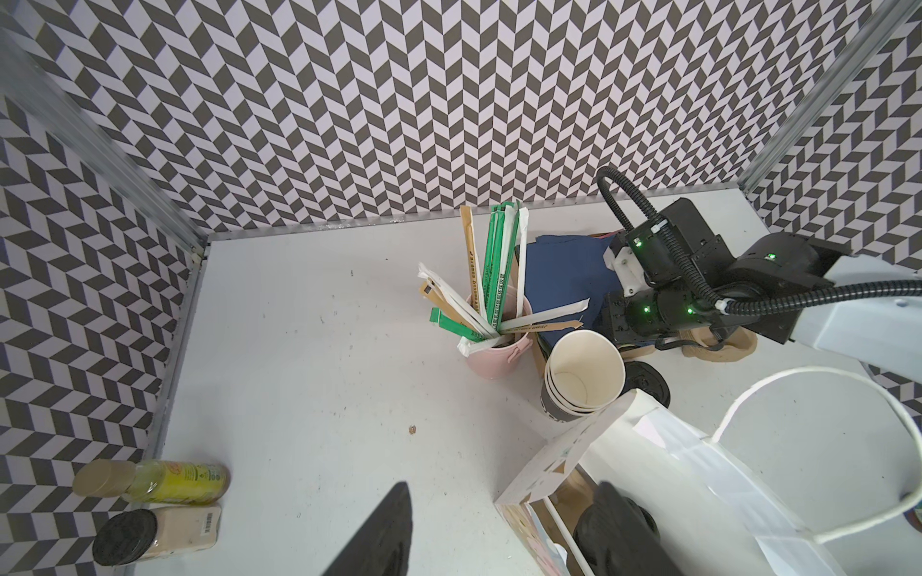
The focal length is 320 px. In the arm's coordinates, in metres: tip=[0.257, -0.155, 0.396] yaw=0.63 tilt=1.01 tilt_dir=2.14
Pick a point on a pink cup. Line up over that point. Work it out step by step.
Pink cup: pixel (491, 363)
Where the gripper would land: (460, 510)
Error right in the image ≈ 0.037 m
Error up in the image ≈ 0.166 m
Image right, in the arm's axes = (cos(yaw), sin(yaw)) = (cos(0.63), sin(0.63)) = (0.808, 0.589)
Image up, in the arm's axes = (-sin(yaw), cos(yaw)) = (-0.589, 0.808)
Move = error right · image right + error up · image up = 0.037 · (0.808, 0.589) + 0.166 · (-0.589, 0.808) = (-0.068, 0.156) m
Target = tip + move = (0.257, -0.155) + (-0.068, 0.156) = (0.189, 0.001) m
Length of the move = √((-0.068)² + 0.156²) = 0.170 m
Lined up before the move (within 0.02 m)? 0.170 ≥ 0.02, so no
